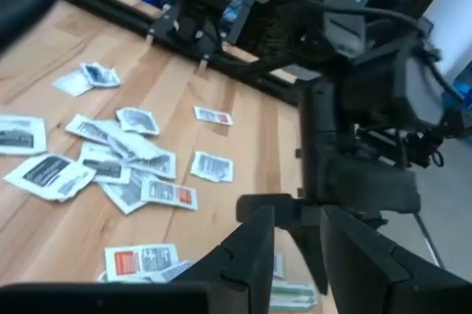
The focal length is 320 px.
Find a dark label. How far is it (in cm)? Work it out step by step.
Pixel: (43, 174)
Opposite edges: (34, 183), (59, 157)
Size in pixels = √((59 − 34)² + (183 − 157)²) = 36 px
Physical size ≈ 3.5 cm
Depth = focal length × physical size ÷ size in pixels = 320 × 3.5 ÷ 36 = 31.1 cm
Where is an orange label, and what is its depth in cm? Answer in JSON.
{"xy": [123, 256], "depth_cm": 27.2}
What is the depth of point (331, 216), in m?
0.095
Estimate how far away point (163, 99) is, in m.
0.477
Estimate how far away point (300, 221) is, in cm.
27.7
